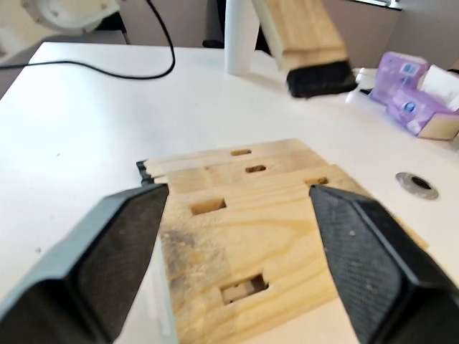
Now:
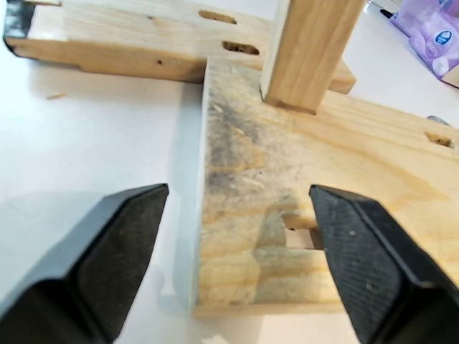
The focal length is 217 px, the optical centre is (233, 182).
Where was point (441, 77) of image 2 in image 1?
[417, 135]
